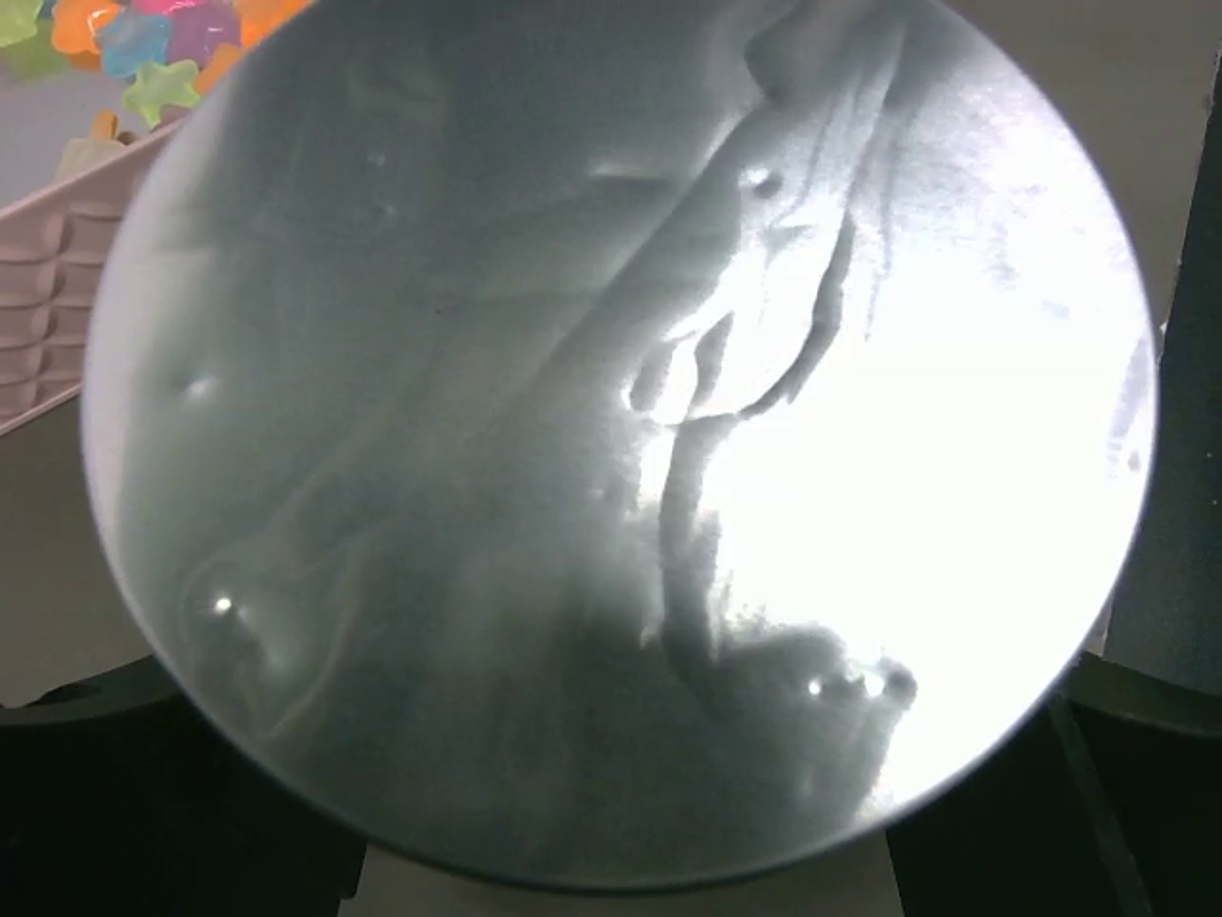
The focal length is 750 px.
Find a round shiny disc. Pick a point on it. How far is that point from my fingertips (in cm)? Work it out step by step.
Where the fingertips would meet: pixel (625, 556), depth ≈ 14.9 cm
Round shiny disc: pixel (611, 438), depth ≈ 5.8 cm
Ahead = object depth - fingertip depth = 5.8 - 14.9 = -9.1 cm
Right of the fingertips ≈ -0.2 cm
Down from the fingertips ≈ -2.1 cm
Total distance = √(ahead² + right² + down²) = √((-9.1)² + (-0.2)² + (-2.1)²) = 9.3 cm
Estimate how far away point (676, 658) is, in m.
0.054
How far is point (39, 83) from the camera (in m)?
0.197
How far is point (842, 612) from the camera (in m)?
0.055
